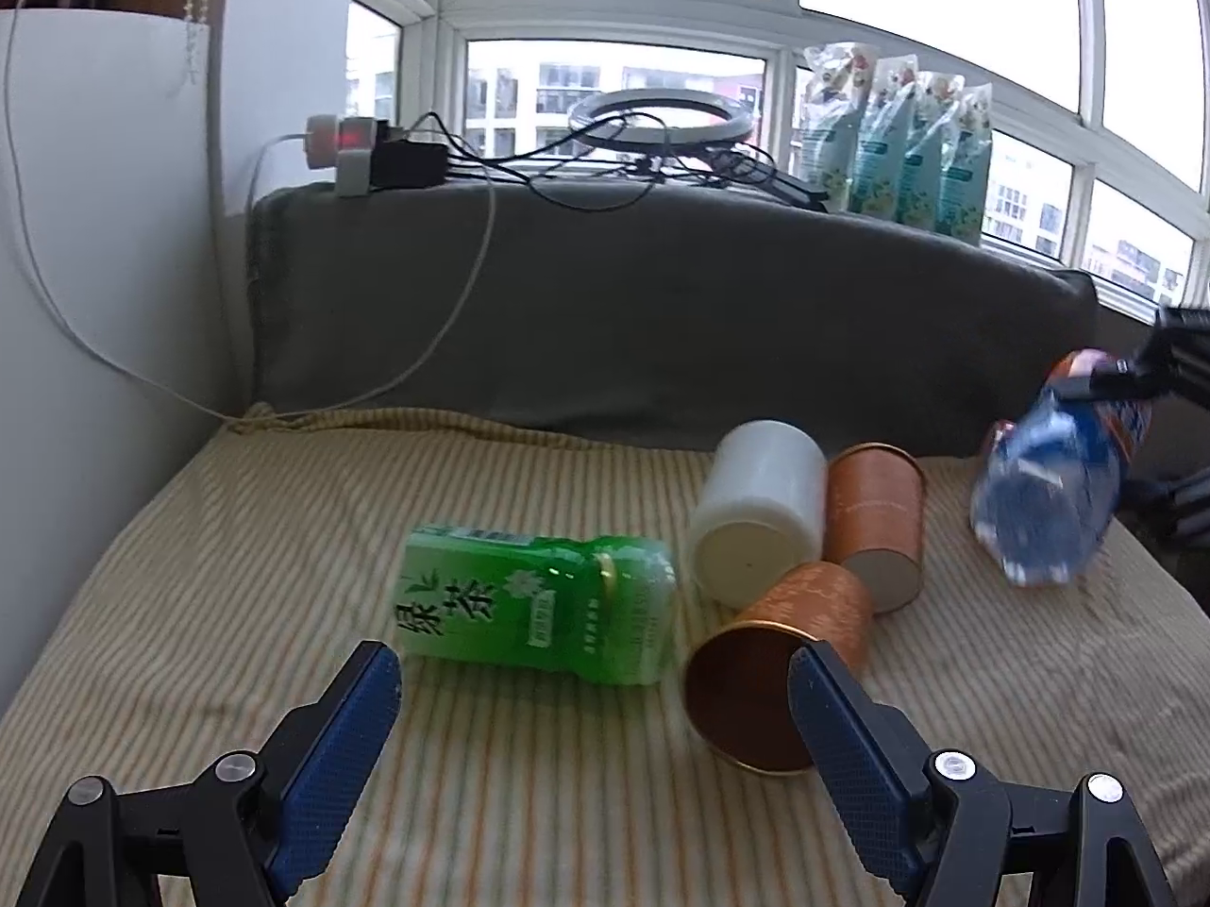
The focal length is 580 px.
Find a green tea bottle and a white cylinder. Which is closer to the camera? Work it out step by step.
Green tea bottle: pixel (477, 595), depth: about 23.4 cm
White cylinder: pixel (760, 513), depth: about 27.1 cm
Compare the depths: 23.4 < 27.1
Closer to the camera: green tea bottle
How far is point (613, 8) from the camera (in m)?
0.874
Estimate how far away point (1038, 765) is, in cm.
20.1
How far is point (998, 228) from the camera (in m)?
1.106
